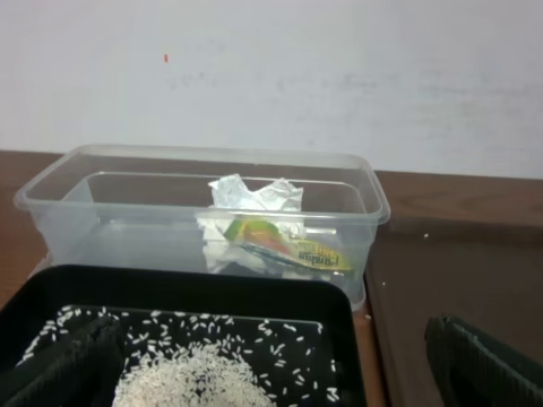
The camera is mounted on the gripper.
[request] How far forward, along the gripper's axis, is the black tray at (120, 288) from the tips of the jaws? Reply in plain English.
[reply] For the fingertips to be even with the black tray, the arm must advance 19.0 cm.
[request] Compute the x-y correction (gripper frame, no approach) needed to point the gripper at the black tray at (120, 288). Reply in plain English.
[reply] The alignment correction needed for the black tray at (120, 288) in the gripper's frame is 13.7 cm to the left and 14.1 cm down.
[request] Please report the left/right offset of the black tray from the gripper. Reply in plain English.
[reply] Measured sideways from the fingers, the position of the black tray is 13.7 cm to the left.
